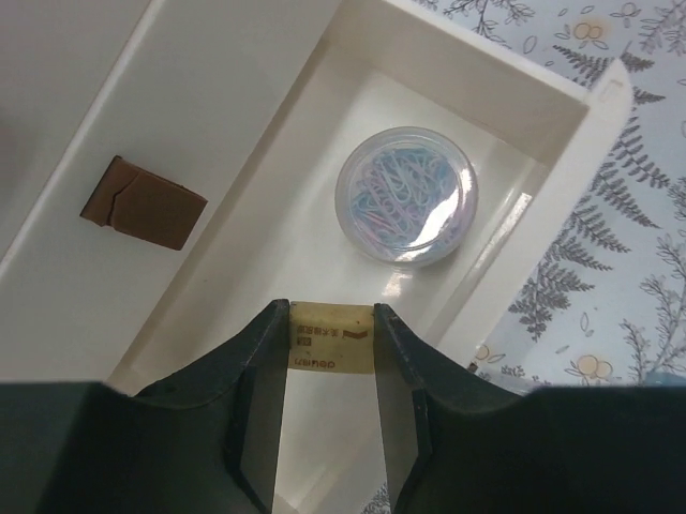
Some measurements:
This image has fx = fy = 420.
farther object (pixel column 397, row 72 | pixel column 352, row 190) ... pixel column 397, row 72
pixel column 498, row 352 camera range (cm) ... 22.2
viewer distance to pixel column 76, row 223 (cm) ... 11.7
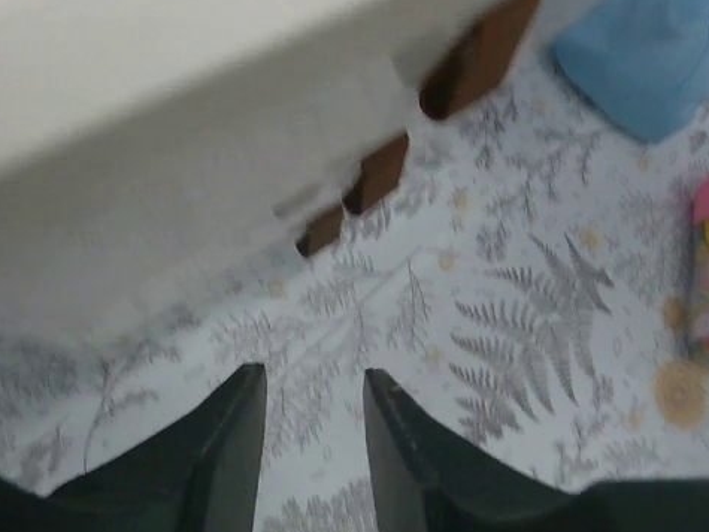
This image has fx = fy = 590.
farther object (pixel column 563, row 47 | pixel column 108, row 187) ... pixel column 563, row 47
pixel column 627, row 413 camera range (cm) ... 38.2
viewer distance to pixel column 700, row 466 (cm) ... 39.1
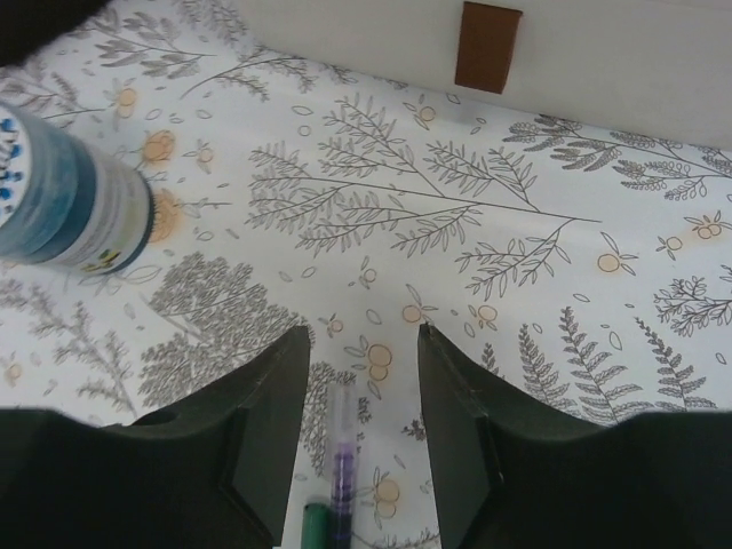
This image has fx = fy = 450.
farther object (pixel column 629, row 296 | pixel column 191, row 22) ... pixel column 191, row 22
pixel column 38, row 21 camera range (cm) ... 25.2
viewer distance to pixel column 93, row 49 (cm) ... 26.1
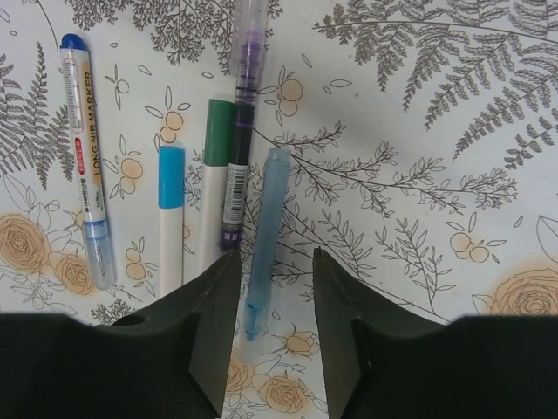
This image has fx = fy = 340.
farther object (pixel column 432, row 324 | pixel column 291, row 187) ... pixel column 291, row 187
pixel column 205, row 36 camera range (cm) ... 15.7
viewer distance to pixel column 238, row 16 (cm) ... 14.9
